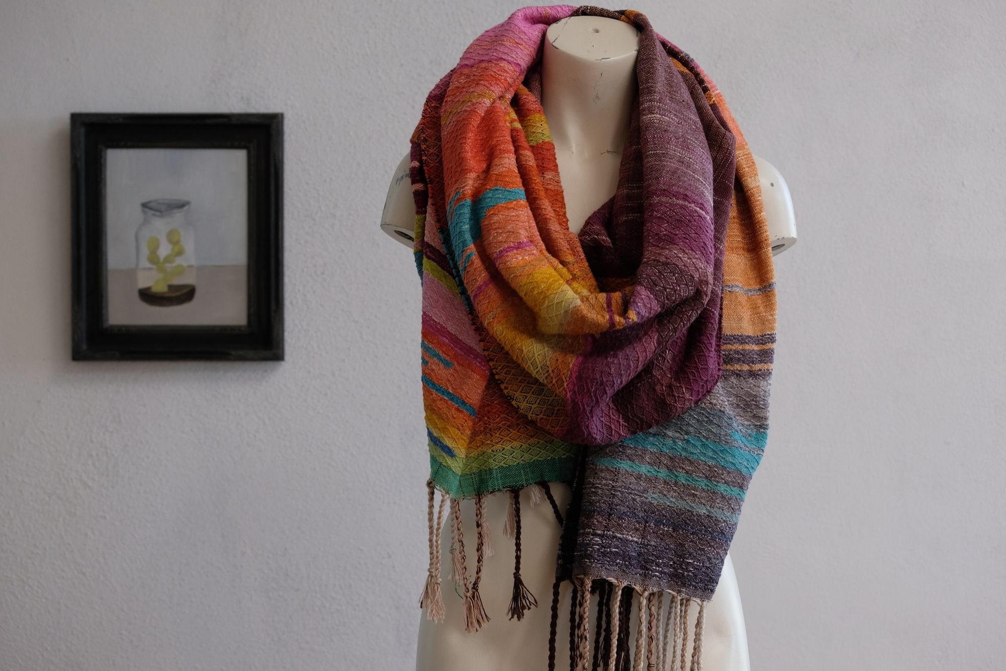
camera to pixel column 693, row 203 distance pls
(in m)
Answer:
0.860 m
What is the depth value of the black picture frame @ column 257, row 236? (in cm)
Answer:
146.1 cm
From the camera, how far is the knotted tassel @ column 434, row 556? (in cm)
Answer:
90.3 cm
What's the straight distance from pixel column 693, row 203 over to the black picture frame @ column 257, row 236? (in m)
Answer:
0.759 m
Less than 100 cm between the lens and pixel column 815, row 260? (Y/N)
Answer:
N
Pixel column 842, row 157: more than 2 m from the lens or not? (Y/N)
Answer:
N
